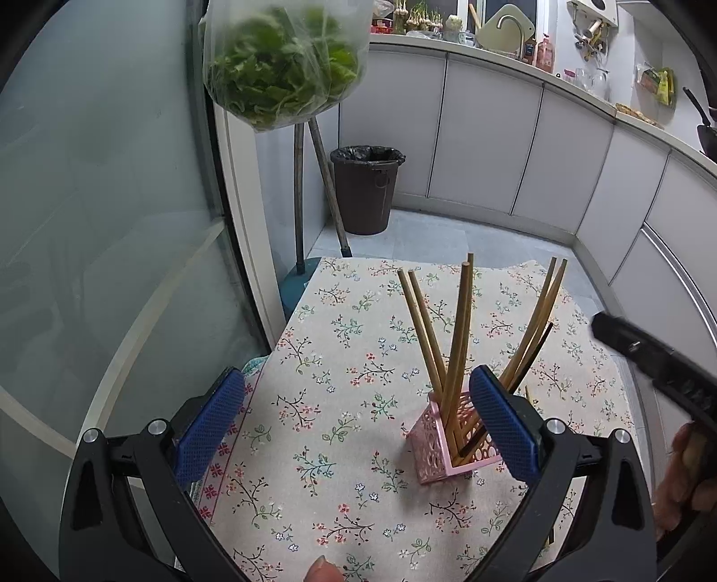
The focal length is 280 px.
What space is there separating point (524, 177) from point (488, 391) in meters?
1.220

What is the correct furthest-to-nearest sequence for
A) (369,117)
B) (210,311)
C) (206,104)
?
1. (369,117)
2. (210,311)
3. (206,104)

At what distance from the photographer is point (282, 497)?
0.225 metres

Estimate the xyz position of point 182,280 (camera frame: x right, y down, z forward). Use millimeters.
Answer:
(-158, -11, 212)

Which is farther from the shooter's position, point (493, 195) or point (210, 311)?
point (493, 195)

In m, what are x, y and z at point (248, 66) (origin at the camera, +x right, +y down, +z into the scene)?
(-0.060, -0.123, 0.104)

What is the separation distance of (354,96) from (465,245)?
0.748m

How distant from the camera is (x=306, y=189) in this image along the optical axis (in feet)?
2.719

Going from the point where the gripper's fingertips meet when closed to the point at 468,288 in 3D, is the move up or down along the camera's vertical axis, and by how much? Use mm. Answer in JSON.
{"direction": "up", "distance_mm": 37}

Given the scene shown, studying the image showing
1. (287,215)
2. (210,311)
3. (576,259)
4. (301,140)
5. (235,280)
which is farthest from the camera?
(576,259)

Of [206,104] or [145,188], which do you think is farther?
[206,104]

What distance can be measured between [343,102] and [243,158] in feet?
2.947

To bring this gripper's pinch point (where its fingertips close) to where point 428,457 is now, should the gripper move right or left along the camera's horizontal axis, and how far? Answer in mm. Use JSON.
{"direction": "right", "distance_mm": 66}

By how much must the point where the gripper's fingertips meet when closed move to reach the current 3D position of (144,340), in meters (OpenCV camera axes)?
(-0.162, 0.001, 0.031)

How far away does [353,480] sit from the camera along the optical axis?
245 mm

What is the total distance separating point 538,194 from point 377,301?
1066 mm

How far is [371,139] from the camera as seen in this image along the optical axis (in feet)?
3.315

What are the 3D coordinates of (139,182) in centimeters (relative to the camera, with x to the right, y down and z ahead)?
(-16.5, -8.3, 14.7)

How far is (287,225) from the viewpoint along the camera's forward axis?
2.373ft

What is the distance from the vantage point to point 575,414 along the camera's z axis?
0.929 feet

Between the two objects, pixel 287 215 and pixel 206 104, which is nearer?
pixel 206 104

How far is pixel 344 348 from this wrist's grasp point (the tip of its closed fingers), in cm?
24.8

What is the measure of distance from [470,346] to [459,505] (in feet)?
0.725

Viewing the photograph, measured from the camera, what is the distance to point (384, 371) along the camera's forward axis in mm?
349

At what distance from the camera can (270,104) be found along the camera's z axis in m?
0.117

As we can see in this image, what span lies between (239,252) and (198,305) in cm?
7.8

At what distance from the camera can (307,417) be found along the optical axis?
29.8 centimetres
